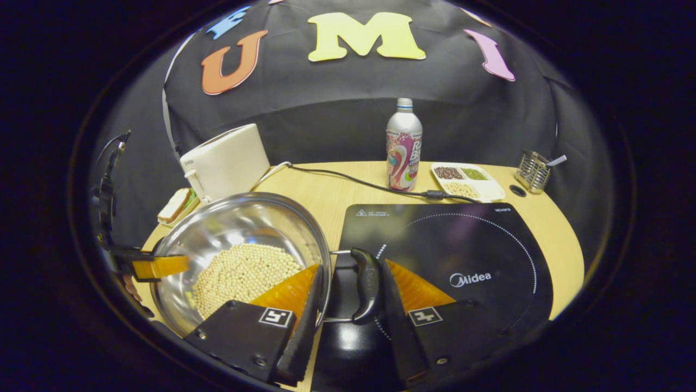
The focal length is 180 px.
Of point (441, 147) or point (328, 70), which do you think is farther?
point (441, 147)

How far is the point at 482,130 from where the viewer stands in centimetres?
42.8

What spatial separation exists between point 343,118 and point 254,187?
13.51 inches

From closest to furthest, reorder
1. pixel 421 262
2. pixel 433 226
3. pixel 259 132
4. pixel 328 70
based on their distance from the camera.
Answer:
1. pixel 421 262
2. pixel 433 226
3. pixel 328 70
4. pixel 259 132

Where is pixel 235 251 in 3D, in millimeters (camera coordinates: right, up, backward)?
(-167, -86, -204)

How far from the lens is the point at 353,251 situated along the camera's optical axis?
0.511 ft

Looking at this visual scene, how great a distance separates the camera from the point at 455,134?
1.516ft

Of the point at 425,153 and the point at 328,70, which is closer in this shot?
the point at 328,70

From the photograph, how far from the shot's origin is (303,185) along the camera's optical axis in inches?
15.32

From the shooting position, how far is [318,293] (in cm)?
10.0

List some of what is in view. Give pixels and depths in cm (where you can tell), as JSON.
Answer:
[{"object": "white toaster", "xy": [225, 160], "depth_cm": 29.0}, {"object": "wire holder", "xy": [533, 171]}, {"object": "steel pot", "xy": [238, 223], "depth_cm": 22.8}, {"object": "divided dish", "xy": [467, 182], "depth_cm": 32.4}, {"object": "black induction cooktop", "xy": [462, 245], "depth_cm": 16.6}, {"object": "power cable", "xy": [434, 195]}]

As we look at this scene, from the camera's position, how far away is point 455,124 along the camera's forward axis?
0.441 metres

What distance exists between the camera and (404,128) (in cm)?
26.2

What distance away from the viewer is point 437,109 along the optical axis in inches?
16.63

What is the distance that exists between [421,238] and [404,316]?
132 mm

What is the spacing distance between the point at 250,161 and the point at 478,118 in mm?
716

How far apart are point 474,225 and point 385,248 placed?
127mm

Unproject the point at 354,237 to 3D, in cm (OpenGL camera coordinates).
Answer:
(0.6, -5.0, -20.2)
